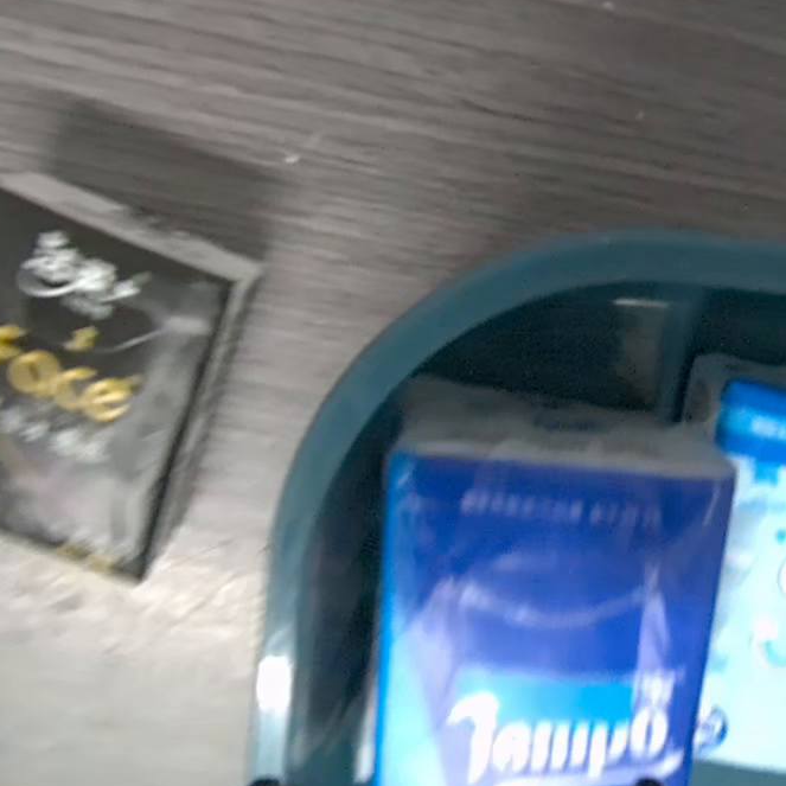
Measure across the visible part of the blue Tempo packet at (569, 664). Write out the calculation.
Physical size ≈ 5.0 cm
Opposite edges: (377, 635), (702, 685)
Apparent size = sqrt((702 - 377)^2 + (685 - 635)^2) = 329 px
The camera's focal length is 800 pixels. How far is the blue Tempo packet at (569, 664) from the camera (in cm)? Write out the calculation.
Depth = focal length * physical size / apparent size = 800 * 5.0 / 329 = 12.2 cm
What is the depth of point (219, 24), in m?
0.157
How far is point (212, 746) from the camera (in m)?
0.196
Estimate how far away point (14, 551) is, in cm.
18.4
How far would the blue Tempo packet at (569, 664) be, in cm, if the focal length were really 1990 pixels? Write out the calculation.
Depth = focal length * physical size / apparent size = 1990 * 5.0 / 329 = 30.2 cm
